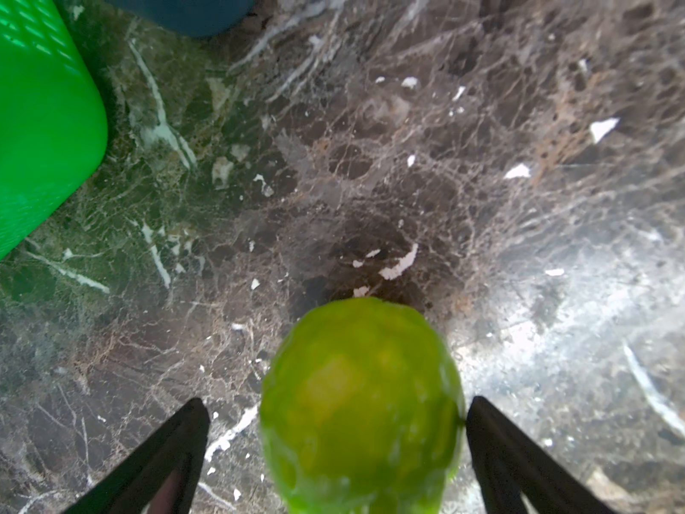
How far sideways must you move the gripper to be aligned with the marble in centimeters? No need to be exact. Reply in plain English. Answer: Compared with the fingertips, the marble sits off to the side by 1 cm right.
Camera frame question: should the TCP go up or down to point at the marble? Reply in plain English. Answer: Going by the hand-eye camera, the hand must shift toward the marble up.
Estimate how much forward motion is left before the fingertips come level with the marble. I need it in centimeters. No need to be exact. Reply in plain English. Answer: In the pointing direction, the distance still to close between the jaws and the marble is 7 cm.
